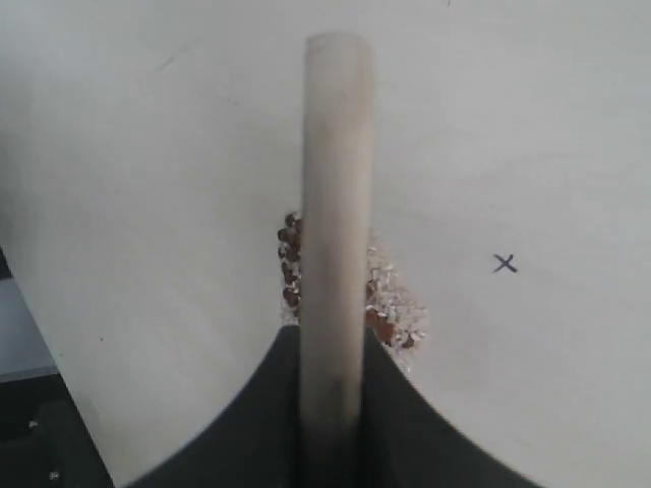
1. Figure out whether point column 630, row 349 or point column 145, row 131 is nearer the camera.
point column 630, row 349
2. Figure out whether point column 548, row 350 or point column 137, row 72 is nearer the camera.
point column 548, row 350
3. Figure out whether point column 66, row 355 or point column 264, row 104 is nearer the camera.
point column 264, row 104
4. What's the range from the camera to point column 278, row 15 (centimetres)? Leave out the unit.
30.6
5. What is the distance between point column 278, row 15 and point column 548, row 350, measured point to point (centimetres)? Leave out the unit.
23.9
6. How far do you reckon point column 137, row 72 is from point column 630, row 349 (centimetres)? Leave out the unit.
42.2
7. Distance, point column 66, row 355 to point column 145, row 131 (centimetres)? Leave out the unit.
26.4
